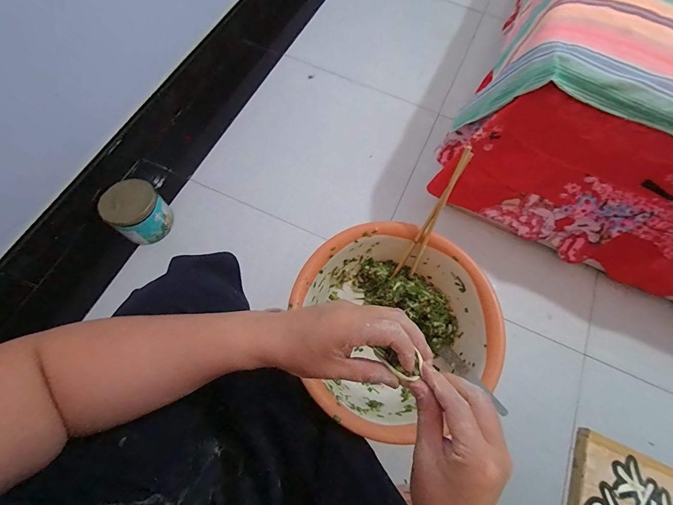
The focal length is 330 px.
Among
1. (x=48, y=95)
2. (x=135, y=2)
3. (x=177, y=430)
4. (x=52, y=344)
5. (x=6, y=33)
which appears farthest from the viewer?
(x=135, y=2)

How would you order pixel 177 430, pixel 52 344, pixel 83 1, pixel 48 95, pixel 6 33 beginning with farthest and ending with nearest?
pixel 48 95 → pixel 83 1 → pixel 6 33 → pixel 177 430 → pixel 52 344

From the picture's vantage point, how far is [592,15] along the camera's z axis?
0.585m

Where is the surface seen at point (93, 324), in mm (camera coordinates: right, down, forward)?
(-217, 65, 298)

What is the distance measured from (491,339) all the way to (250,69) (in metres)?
1.262

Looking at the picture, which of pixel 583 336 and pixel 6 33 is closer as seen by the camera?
pixel 6 33

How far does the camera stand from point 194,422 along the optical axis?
374 mm

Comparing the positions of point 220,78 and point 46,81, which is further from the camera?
point 220,78

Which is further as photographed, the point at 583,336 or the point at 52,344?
the point at 583,336

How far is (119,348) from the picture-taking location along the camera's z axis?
28.7 cm

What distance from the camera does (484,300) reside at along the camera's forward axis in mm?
478

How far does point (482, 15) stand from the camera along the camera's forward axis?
1340 mm

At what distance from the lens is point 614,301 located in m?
0.899

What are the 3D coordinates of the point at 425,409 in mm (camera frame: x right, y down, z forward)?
(71, 124, 264)

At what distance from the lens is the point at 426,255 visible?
531mm

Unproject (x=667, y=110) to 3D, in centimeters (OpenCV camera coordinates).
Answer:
(54.2, -23.3, 54.5)

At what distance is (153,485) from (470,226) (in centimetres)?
91.8

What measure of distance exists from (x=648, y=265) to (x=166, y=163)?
1350 millimetres

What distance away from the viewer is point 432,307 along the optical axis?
1.748 ft

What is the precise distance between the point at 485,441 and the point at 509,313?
770 millimetres

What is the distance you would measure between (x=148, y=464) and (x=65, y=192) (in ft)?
2.439

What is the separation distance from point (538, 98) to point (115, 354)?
2.410 ft

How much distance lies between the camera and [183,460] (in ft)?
1.176
